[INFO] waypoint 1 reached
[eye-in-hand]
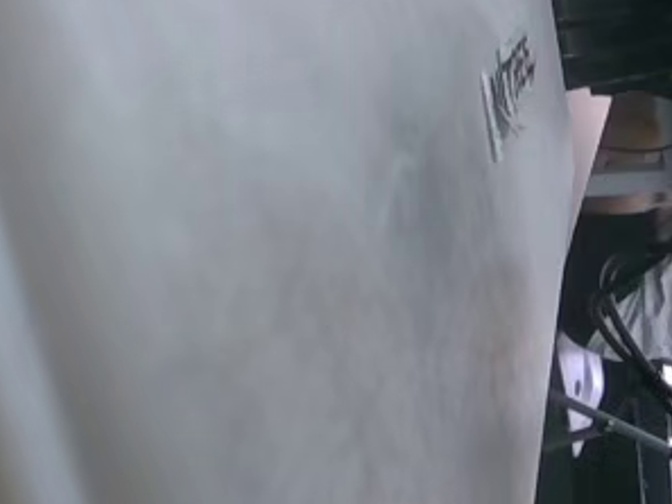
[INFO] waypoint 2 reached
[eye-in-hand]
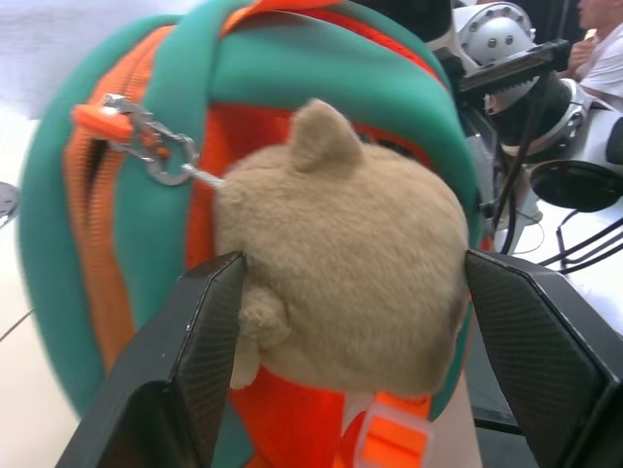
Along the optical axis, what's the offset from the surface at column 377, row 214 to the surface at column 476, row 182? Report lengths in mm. about 39 mm
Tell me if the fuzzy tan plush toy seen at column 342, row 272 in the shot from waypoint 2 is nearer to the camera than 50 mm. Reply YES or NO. NO
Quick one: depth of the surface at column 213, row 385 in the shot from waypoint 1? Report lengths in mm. about 76 mm
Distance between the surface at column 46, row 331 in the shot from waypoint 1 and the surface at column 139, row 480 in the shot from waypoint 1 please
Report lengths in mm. about 14 mm
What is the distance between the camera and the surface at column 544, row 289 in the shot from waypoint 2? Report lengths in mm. about 71 mm
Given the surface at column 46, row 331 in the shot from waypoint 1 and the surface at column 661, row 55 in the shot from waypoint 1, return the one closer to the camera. the surface at column 46, row 331 in the shot from waypoint 1
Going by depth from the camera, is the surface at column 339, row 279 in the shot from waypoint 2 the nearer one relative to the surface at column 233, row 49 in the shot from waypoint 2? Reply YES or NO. YES
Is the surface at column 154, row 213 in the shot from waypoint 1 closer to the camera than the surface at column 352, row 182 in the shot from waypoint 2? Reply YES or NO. YES
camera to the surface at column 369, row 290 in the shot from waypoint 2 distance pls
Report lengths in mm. about 90 mm
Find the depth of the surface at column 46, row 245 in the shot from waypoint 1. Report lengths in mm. about 59 mm
